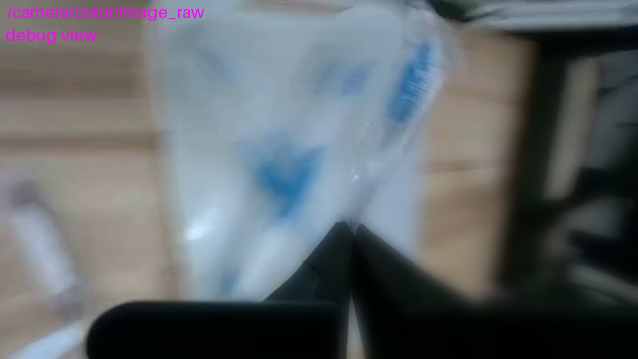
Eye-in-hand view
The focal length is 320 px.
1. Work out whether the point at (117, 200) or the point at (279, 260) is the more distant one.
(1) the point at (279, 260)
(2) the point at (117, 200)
1
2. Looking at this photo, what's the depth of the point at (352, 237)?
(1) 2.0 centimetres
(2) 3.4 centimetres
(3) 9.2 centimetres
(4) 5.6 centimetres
3
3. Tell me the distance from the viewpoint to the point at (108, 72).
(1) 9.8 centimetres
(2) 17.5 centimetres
2
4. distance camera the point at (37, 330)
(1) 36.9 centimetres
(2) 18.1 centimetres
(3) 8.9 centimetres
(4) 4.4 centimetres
2
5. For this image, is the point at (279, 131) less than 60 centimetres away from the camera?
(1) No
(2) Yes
2
